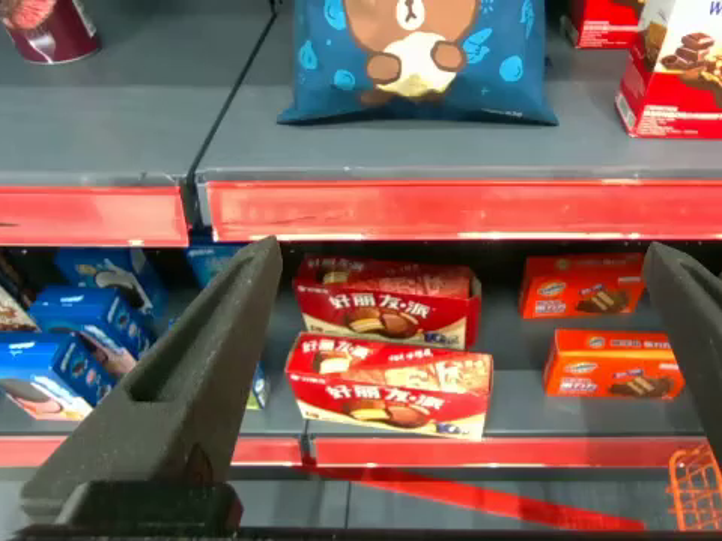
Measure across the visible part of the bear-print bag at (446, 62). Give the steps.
True span ≈ 17.2 cm
Edges: (294, 62), (543, 62)
Span in pixels = 543 − 294 = 249 px
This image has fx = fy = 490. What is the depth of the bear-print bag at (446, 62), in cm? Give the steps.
Distance = focal length × true span ÷ span in pixels = 490 × 17.2 ÷ 249 = 33.8 cm
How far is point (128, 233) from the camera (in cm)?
34.8
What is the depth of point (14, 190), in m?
0.323
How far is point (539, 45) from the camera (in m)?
0.331
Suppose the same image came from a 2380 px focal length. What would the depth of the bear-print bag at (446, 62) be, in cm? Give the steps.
Distance = focal length × true span ÷ span in pixels = 2380 × 17.2 ÷ 249 = 164.4 cm
